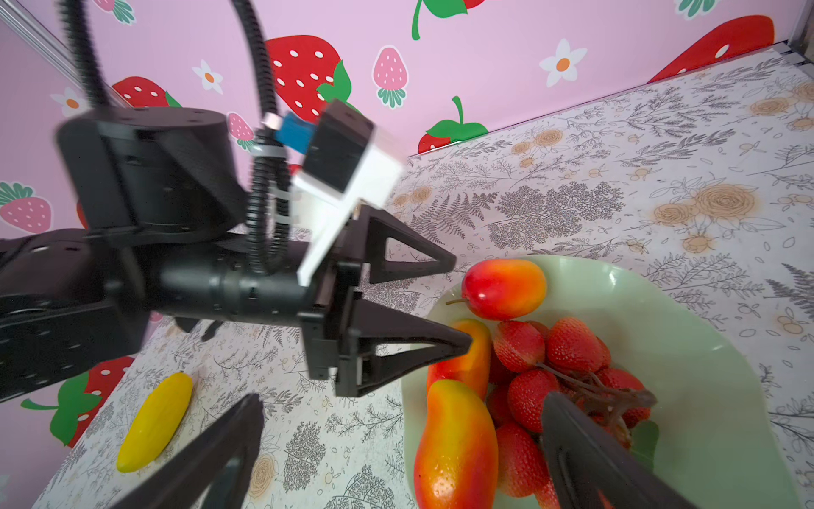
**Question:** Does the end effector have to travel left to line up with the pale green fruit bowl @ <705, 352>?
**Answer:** No

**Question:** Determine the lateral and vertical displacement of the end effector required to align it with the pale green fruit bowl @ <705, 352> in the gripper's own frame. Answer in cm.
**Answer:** Right: 19.2 centimeters; down: 4.8 centimeters

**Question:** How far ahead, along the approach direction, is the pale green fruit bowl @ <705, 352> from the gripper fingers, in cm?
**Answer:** 6.9 centimeters

